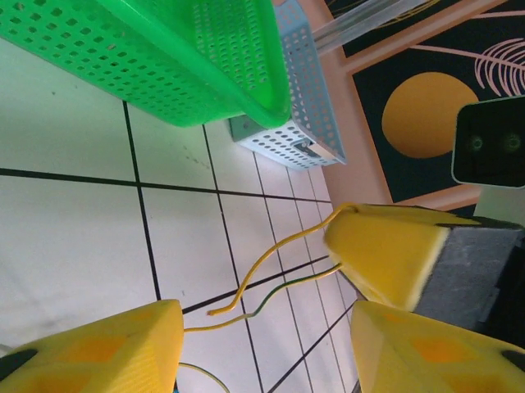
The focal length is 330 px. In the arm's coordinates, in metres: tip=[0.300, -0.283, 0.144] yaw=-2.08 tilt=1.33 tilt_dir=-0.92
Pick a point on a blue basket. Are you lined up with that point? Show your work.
Blue basket: at (307, 142)
Where the gripper would land if lowered straight down: (19, 358)
Gap right in the picture ≈ 0.185 m
Gap up in the picture ≈ 0.263 m
Picture right, in the arm's axes = (cos(yaw), sin(yaw)) = (cos(-2.08), sin(-2.08)) = (-0.487, -0.873)
Picture up, in the arm's axes = (-sin(yaw), cos(yaw)) = (0.873, -0.487)
Move = gap right * picture right + gap up * picture up = 0.185 * (-0.487, -0.873) + 0.263 * (0.873, -0.487) = (0.140, -0.290) m
Goal = tip + move = (0.300, -0.283) + (0.140, -0.290) = (0.440, -0.573) m
Distance to move = sqrt(0.140^2 + (-0.290)^2) = 0.322 m
Lined up (within 0.02 m)? 0.322 >= 0.02, so no
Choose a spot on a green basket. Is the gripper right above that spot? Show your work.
Green basket: at (195, 61)
Where the gripper would land if lowered straight down: (19, 358)
Gap right in the picture ≈ -0.018 m (measured parallel to the ground, though from here the point appears right of the landing spot)
Gap up in the picture ≈ 0.135 m
Picture right, in the arm's axes = (cos(yaw), sin(yaw)) = (cos(-2.08), sin(-2.08)) = (-0.487, -0.873)
Picture up, in the arm's axes = (-sin(yaw), cos(yaw)) = (0.873, -0.487)
Move = gap right * picture right + gap up * picture up = -0.018 * (-0.487, -0.873) + 0.135 * (0.873, -0.487) = (0.127, -0.050) m
Goal = tip + move = (0.300, -0.283) + (0.127, -0.050) = (0.427, -0.333) m
Distance to move = sqrt(0.127^2 + (-0.050)^2) = 0.136 m
Lined up (within 0.02 m)? 0.136 >= 0.02, so no
